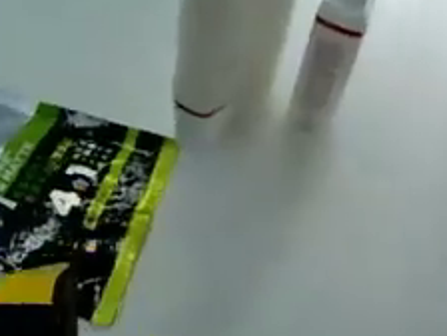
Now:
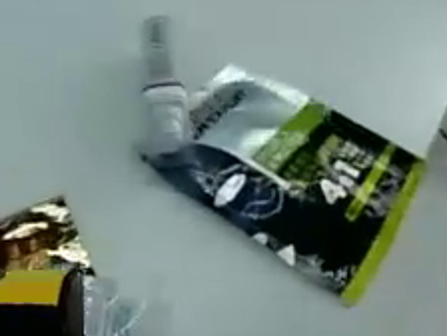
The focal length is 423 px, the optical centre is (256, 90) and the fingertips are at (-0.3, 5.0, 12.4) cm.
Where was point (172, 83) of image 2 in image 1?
out of view
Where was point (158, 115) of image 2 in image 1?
out of view
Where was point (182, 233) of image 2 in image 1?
out of view
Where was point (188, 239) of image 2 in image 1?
out of view
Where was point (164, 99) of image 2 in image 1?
out of view
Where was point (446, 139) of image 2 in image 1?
[183, 109]
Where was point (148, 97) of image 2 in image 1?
out of view
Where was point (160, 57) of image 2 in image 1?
out of view
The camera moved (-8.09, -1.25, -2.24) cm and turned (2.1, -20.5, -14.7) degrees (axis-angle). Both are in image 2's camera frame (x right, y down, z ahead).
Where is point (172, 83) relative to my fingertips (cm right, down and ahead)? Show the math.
Match in image 1: out of view, so can't triangulate
Depth ≈ 25.7 cm
Right of the camera = (x − centre x) × depth ÷ focal length = (172 − 256) × 25.7 ÷ 423 = -5.1 cm
Down from the camera = (y − centre y) × depth ÷ focal length = (83 − 90) × 25.7 ÷ 423 = -0.4 cm
Offset = (right, down, depth) − fingertips = (-5.1, -0.4, 25.7) − (-0.3, 5.0, 12.4) = (-4.8, -5.4, 13.3) cm
Between the fingers? no
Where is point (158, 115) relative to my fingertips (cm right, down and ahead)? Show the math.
Match in image 1: out of view, so can't triangulate
Depth ≈ 24.3 cm
Right of the camera = (x − centre x) × depth ÷ focal length = (158 − 256) × 24.3 ÷ 423 = -5.6 cm
Down from the camera = (y − centre y) × depth ÷ focal length = (115 − 90) × 24.3 ÷ 423 = 1.4 cm
Offset = (right, down, depth) − fingertips = (-5.6, 1.4, 24.3) − (-0.3, 5.0, 12.4) = (-5.3, -3.6, 11.9) cm
Between the fingers? no
